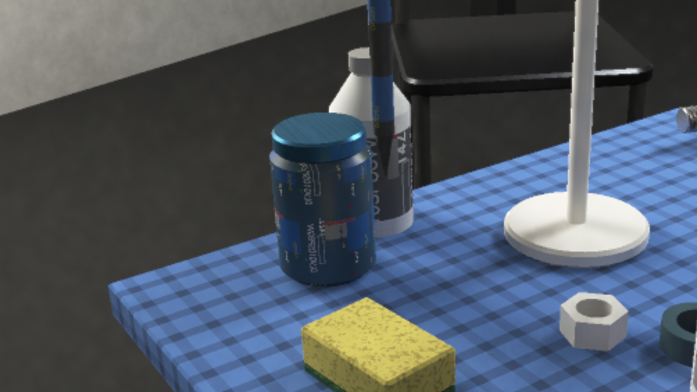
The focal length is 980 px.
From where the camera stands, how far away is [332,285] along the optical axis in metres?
0.730

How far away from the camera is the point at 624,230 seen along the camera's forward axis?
0.760 m

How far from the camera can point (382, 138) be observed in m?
0.664

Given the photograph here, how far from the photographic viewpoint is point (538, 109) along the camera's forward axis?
2.846 meters

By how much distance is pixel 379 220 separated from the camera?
0.795m

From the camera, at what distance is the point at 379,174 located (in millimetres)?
778

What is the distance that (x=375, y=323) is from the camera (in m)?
0.619
